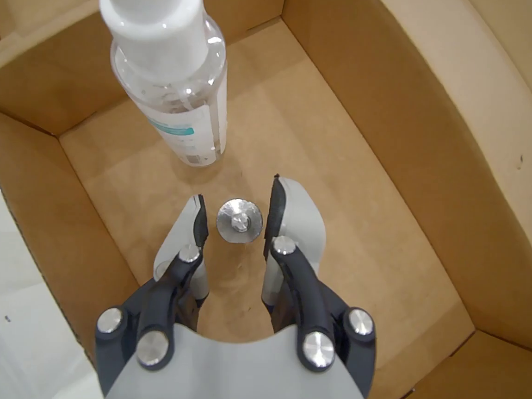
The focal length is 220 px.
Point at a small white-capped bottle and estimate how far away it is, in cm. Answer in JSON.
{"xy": [167, 47], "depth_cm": 5.7}
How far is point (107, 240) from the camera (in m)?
0.148
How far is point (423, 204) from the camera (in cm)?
15.5
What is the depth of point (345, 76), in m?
0.155
